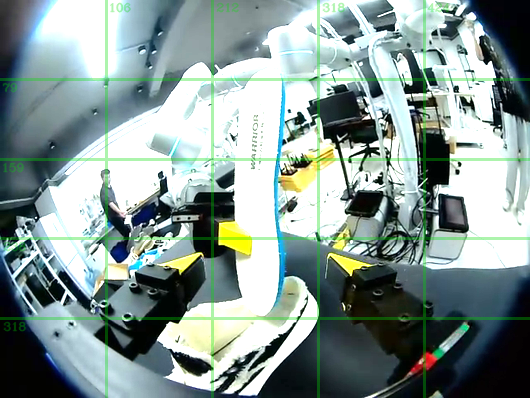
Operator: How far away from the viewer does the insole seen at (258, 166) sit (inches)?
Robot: Looking through the camera, the insole seen at (258, 166) is about 6 in away.
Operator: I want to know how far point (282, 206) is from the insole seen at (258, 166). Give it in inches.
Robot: The insole seen at (258, 166) lies at a distance from point (282, 206) of about 72 in.
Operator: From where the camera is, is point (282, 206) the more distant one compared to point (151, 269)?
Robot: Yes.
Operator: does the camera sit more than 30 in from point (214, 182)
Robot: No.
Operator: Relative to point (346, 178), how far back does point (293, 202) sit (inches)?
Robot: From the viewpoint, point (293, 202) is farther than point (346, 178) by approximately 17 in.
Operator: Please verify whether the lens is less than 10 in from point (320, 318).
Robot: Yes.
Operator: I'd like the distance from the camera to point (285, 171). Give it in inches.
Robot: Point (285, 171) appears at a camera distance of 94 in.
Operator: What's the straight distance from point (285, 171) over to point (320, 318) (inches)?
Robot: The straight-line distance between point (285, 171) and point (320, 318) is 89 in.
